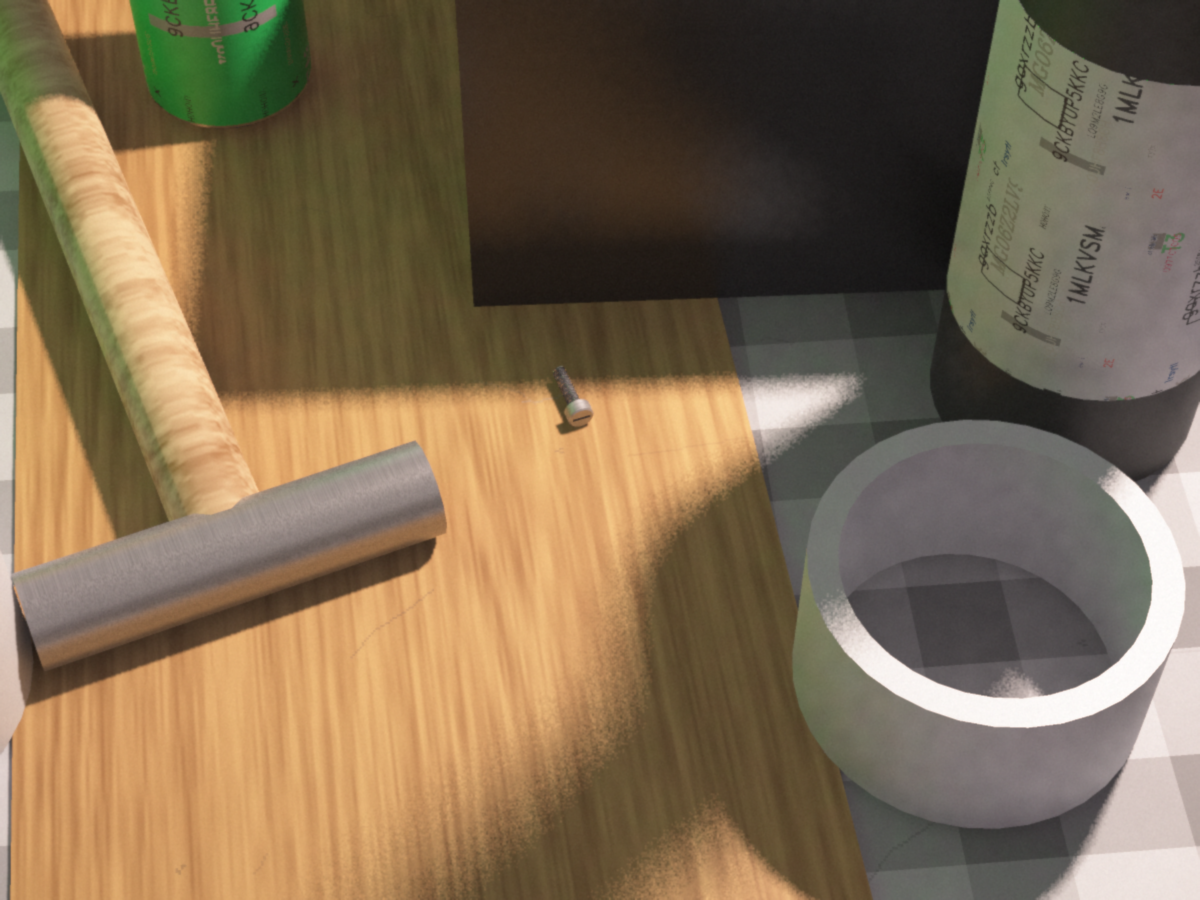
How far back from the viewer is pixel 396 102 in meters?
0.699

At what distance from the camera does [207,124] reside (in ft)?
2.244

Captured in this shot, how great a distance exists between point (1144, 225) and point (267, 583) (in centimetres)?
23.8

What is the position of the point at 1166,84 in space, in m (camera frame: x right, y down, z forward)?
(0.127, -0.082, 0.486)

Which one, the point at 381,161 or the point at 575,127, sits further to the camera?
the point at 381,161

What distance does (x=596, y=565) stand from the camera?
585 mm

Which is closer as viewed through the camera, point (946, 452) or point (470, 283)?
point (946, 452)

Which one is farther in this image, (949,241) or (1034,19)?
(949,241)

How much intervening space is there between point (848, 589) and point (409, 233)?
0.600ft

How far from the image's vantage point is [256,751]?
0.549 m

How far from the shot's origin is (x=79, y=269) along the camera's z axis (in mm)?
625

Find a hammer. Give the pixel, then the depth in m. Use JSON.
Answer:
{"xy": [172, 408], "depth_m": 0.586}

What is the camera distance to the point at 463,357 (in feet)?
2.071

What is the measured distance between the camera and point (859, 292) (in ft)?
2.125

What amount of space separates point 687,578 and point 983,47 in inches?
6.36

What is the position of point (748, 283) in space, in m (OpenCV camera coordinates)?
(0.044, -0.049, 0.642)

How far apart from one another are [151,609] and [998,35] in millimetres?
255

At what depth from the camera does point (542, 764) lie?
1.795ft
